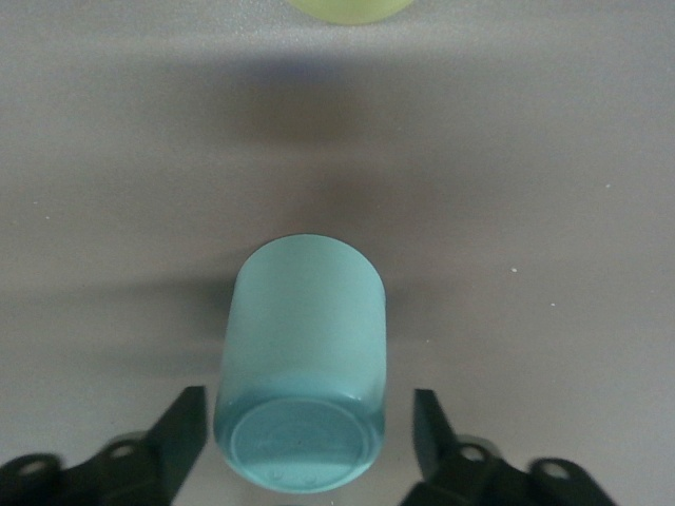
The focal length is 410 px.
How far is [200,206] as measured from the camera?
180 millimetres

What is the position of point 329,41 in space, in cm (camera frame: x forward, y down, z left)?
(15.2, -8.0, 0.4)

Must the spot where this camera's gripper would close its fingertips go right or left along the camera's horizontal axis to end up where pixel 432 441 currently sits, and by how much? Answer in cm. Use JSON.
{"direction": "right", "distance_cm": 3.8}

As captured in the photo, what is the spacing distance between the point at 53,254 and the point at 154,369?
7.8cm

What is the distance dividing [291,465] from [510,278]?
135mm

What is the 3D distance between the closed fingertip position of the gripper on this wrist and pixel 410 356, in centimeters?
7.7

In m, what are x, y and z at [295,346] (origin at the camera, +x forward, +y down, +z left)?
(0.133, 0.030, 0.014)

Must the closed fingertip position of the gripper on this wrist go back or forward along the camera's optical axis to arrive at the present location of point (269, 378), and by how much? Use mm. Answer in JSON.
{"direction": "back", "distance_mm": 40}

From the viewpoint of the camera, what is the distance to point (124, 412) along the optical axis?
0.772ft

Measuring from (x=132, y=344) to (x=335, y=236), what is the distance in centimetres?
12.3

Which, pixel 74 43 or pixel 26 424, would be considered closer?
pixel 74 43

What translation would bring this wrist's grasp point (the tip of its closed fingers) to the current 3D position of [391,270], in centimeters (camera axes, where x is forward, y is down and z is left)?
(3.5, -5.2, -3.6)

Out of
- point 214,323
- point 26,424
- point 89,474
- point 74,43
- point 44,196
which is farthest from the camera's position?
point 26,424

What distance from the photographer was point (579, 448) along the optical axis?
0.263 metres

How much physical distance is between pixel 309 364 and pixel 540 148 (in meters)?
0.133

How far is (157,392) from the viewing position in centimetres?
22.9

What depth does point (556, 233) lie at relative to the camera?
19.2 centimetres

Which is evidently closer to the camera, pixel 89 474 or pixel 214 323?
pixel 89 474

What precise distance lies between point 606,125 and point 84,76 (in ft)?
0.692

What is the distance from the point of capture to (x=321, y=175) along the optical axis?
176 mm

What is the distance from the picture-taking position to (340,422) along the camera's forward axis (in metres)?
0.127

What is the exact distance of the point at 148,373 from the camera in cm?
22.2

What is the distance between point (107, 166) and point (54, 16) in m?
0.055

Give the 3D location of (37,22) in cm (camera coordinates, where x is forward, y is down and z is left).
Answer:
(14.7, -8.4, 10.9)

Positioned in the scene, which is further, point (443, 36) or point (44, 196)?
point (44, 196)

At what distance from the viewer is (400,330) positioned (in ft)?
0.704

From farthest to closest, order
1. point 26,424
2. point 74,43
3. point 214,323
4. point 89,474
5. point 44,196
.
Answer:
point 26,424, point 214,323, point 44,196, point 74,43, point 89,474
